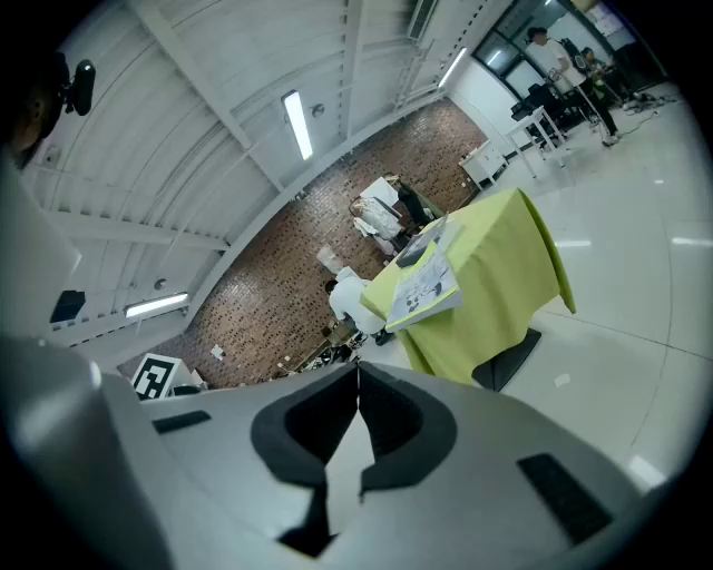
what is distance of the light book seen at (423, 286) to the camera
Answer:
Roughly 15.8 inches
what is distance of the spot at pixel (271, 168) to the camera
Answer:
Roughly 92.5 inches
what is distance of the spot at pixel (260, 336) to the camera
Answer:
Roughly 121.6 inches
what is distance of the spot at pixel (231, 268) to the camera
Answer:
Roughly 114.8 inches
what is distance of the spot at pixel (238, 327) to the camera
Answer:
Roughly 119.6 inches
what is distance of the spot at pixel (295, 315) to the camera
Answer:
Roughly 122.4 inches
